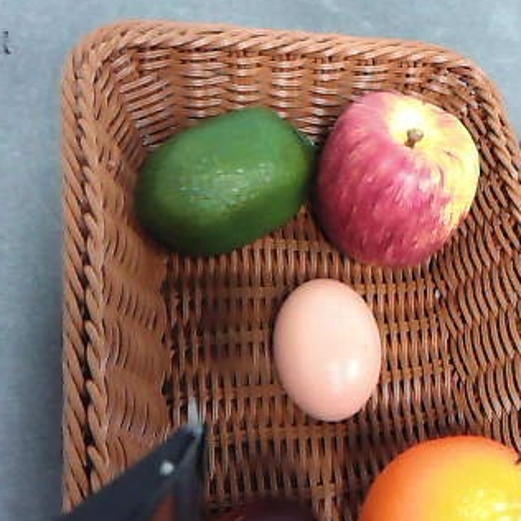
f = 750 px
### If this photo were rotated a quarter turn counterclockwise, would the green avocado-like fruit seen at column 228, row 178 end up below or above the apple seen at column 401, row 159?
Below

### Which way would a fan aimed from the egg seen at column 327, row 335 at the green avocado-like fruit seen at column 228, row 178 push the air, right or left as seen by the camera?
Left

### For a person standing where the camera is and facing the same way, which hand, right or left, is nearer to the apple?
Right

